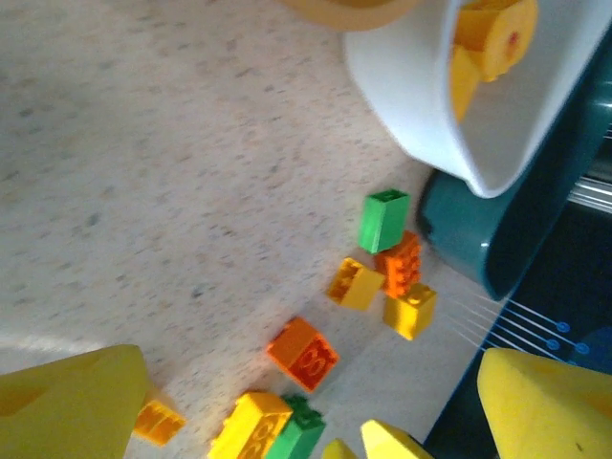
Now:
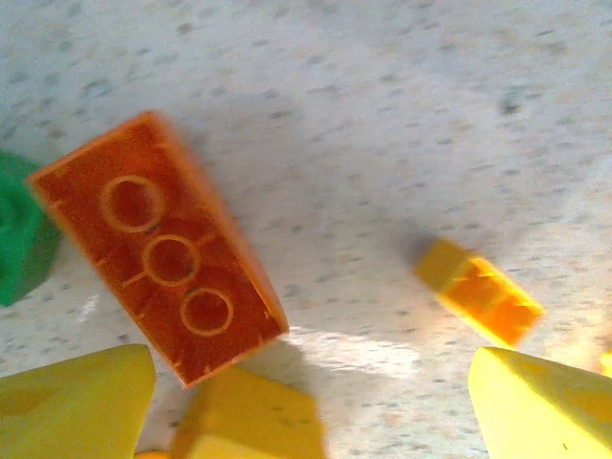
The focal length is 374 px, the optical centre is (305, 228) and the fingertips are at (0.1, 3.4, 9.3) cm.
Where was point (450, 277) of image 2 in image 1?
[133, 413]
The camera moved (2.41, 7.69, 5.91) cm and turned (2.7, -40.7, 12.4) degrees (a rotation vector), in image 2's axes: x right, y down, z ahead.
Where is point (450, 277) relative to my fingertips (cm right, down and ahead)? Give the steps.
In image 1: (133, 413)
Lens distortion: small
Without the rotation = (133, 413) rotated by (-2.7, 40.7, -12.4) degrees = (456, 435)
Disparity in y = 435 − 277 = 158 px
Pixels from centre = 435 − 228 = 207 px
Depth = (focal length × move down − pixels from centre × move ahead) / disparity = (374 × 7.69 − 207 × 5.91) / 158 = (2876.06 − 1223.37) / 158 = 1652.69 / 158 = 10.5 cm
Right of the camera = (x − centre x) × depth / focal length = (450 − 305) × 10.5 / 374 = 4.1 cm
Down from the camera = (y − centre y) × depth / focal length = (277 − 228) × 10.5 / 374 = 1.4 cm
Offset = (right, down, depth) − fingertips = (4.1, 1.4, 10.5) − (0.1, 3.4, 9.3) = (4.0, -2.0, 1.2) cm
Between the fingers? no
